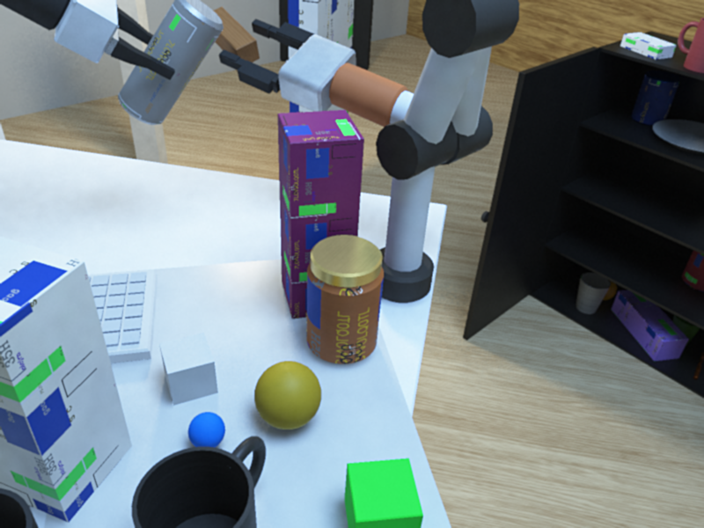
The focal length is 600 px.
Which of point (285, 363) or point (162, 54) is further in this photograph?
point (162, 54)

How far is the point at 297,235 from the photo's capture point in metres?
0.571

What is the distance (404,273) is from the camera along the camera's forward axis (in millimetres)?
649

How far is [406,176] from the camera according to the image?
57.2 centimetres

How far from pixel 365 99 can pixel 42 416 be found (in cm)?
44.2

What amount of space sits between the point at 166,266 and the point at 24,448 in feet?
1.058

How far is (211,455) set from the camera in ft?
1.329

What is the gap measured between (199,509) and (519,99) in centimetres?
99.2

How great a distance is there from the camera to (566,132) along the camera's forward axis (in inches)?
54.93

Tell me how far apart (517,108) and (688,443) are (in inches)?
32.31

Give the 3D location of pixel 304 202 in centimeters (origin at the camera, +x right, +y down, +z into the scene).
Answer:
(-4.3, -5.6, 55.2)

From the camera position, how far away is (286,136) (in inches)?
20.84

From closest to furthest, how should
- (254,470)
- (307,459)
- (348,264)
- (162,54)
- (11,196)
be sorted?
(254,470) → (307,459) → (348,264) → (162,54) → (11,196)

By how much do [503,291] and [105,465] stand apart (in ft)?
4.124

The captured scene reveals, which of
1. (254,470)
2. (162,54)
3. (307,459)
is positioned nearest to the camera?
(254,470)

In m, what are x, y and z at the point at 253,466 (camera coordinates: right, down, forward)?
(-0.072, 0.150, 0.446)

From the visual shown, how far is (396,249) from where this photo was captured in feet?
2.092

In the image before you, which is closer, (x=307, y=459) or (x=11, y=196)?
(x=307, y=459)

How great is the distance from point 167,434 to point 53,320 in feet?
0.573

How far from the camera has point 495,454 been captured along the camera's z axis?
4.180 ft

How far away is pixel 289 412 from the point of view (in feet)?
1.587

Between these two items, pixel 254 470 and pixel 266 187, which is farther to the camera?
pixel 266 187

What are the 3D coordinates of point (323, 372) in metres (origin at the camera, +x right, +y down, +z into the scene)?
(-0.027, 0.103, 0.572)
